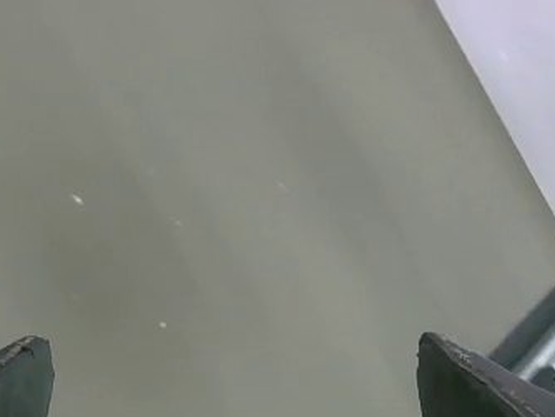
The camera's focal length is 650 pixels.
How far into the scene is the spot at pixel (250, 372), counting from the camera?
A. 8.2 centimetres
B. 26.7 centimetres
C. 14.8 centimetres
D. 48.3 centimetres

D.

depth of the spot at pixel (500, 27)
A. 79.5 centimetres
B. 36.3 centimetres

A.

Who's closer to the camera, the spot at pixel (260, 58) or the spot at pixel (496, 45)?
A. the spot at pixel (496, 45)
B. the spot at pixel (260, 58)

B.

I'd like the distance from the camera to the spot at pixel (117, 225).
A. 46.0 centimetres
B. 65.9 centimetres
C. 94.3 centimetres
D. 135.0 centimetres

A.

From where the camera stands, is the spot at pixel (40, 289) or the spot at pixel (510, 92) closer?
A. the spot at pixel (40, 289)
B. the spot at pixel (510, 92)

A.

